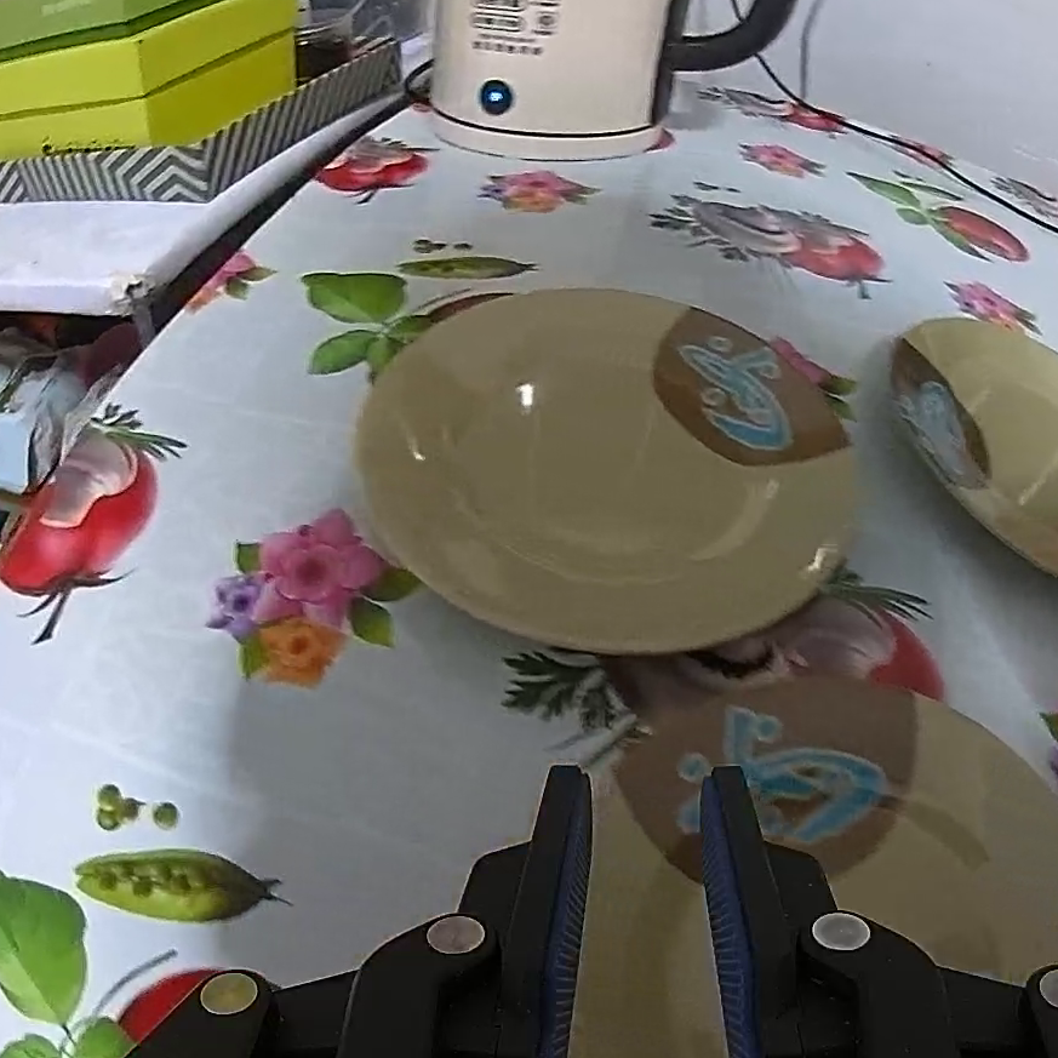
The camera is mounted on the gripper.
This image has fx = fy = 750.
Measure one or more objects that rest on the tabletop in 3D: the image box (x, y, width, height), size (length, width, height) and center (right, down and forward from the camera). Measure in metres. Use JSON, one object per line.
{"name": "beige plate", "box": [358, 290, 500, 363], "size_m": [0.144, 0.140, 0.018], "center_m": [0.024, -0.022, 0.224]}

